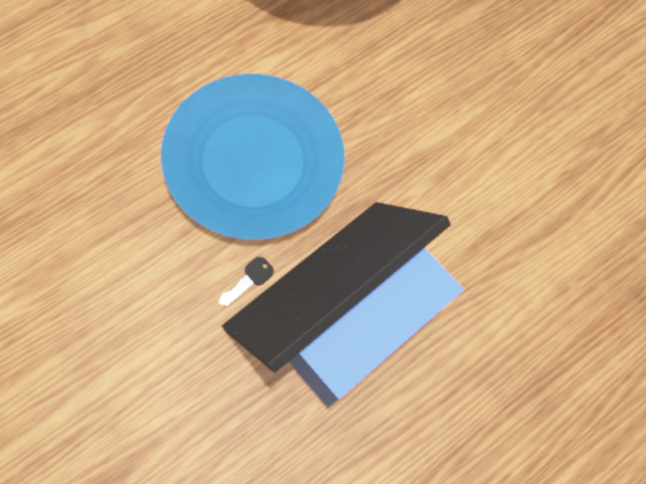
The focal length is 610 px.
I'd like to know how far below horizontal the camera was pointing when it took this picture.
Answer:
About 69 degrees
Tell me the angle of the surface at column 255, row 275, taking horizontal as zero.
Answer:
About 2 degrees
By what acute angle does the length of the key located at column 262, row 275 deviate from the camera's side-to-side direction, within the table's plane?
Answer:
About 43 degrees
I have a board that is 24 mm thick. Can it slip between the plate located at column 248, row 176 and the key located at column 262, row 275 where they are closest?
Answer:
Nope
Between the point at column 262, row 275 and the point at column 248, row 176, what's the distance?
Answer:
About 82 mm
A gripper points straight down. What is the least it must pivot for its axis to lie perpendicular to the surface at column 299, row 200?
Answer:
About 23 degrees
